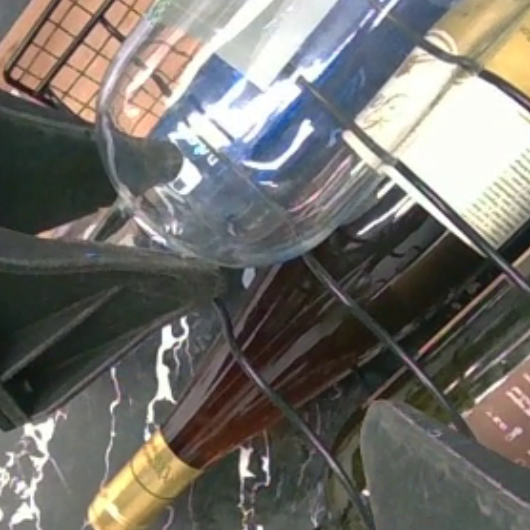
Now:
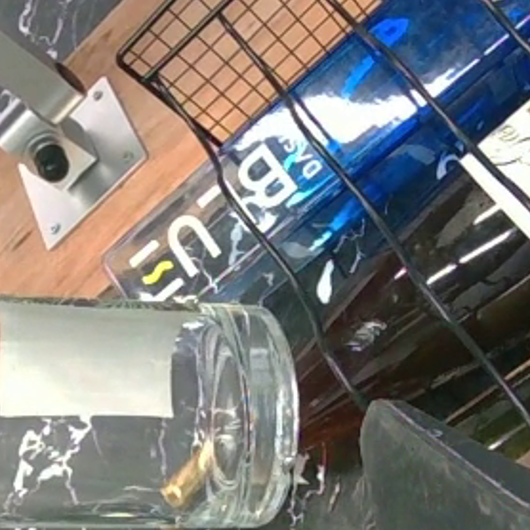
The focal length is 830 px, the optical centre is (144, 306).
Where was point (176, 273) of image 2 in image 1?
hidden
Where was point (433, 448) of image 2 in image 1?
on the gripper
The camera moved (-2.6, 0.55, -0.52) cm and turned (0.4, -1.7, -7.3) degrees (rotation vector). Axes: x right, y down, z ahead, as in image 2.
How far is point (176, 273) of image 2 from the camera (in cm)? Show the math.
Same point in image 1: hidden, so can't triangulate
Depth ≈ 41.6 cm
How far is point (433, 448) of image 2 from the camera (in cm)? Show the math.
Same point in image 1: it moves with the camera, so can't triangulate
Depth ≈ 11.4 cm
